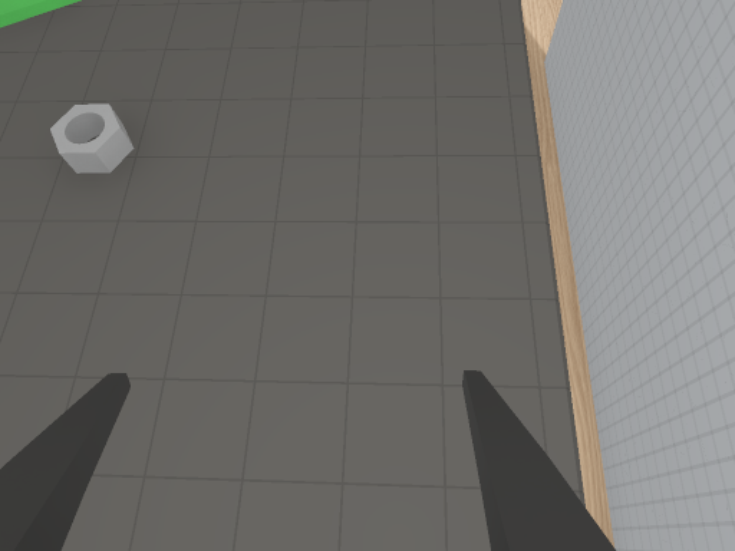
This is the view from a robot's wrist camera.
the nut at (86,129) depth (from camera) (centimetres) ... 23.5
the spot at pixel (438,362) depth from viewpoint (centimetres) ... 18.7
the spot at pixel (655,7) range from camera (centimetres) ... 82.3
the spot at pixel (307,497) vs the spot at pixel (460,139) nearer camera ... spot at pixel (307,497)
closer to camera (the spot at pixel (589,439) vs the spot at pixel (273,515)) ... spot at pixel (273,515)
distance from the nut at (86,129) to the spot at pixel (307,497) (centimetres) ... 17.9
depth reading for the spot at pixel (385,102) (centimetres) ... 23.9
